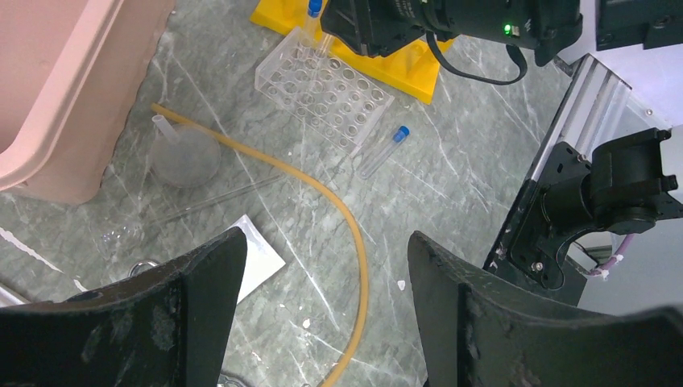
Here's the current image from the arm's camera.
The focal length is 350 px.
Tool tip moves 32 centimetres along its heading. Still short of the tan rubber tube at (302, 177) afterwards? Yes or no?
no

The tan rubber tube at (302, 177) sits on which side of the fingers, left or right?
Going by the photo, left.

